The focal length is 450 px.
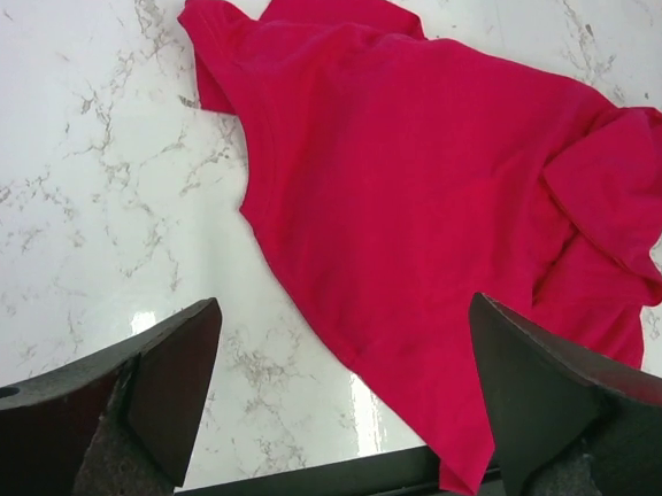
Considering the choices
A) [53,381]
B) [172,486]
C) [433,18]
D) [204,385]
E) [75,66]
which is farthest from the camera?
[433,18]

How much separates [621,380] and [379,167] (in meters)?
0.303

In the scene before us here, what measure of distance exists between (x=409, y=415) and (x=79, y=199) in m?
0.291

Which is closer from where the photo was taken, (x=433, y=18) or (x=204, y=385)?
(x=204, y=385)

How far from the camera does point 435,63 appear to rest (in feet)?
1.225

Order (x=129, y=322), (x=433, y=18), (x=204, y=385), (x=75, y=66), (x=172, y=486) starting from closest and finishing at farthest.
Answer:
1. (x=172, y=486)
2. (x=204, y=385)
3. (x=129, y=322)
4. (x=75, y=66)
5. (x=433, y=18)

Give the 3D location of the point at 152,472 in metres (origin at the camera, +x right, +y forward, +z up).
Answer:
(-0.039, 0.099, -0.050)

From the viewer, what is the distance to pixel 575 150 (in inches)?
15.41

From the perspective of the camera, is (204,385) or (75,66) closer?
(204,385)

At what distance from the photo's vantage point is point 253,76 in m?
0.344

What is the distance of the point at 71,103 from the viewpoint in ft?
1.084

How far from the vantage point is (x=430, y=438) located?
347 millimetres

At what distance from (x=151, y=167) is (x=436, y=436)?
30.0 centimetres

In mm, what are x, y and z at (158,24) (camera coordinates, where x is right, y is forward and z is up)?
(-135, 356, 174)

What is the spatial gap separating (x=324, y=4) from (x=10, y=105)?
25.4cm

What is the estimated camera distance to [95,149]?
12.94 inches

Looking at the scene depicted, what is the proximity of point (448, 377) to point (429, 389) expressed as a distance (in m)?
0.019

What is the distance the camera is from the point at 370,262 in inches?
14.20

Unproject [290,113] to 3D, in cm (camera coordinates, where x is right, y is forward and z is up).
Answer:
(-3.2, 35.6, 10.6)

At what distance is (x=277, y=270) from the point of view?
1.121 ft

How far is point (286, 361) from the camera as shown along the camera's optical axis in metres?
0.336

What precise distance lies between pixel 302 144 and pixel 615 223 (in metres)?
0.283

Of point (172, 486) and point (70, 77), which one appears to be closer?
point (172, 486)
